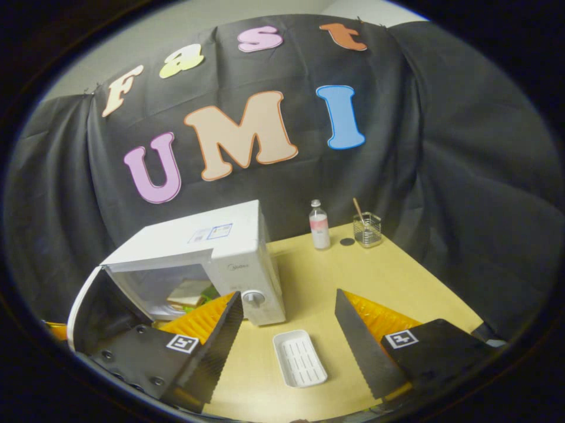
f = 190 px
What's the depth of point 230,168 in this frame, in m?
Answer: roughly 0.658 m
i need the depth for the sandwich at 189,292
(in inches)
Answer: roughly 15.7 in
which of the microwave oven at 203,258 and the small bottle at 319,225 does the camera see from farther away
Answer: the small bottle
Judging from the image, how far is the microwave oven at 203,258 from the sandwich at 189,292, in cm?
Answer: roughly 20.0 cm
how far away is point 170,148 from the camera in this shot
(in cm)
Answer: roughly 61.3 cm
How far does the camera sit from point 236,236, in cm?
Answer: roughly 33.0 cm
